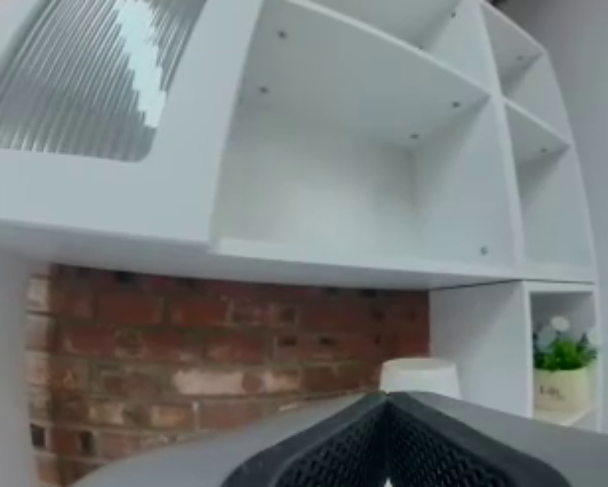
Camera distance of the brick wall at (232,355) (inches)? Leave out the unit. 20.5
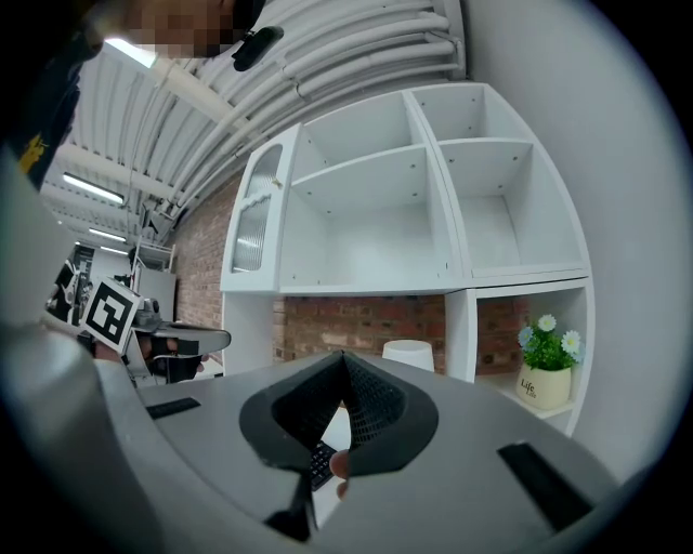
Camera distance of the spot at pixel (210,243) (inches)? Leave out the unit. 51.9
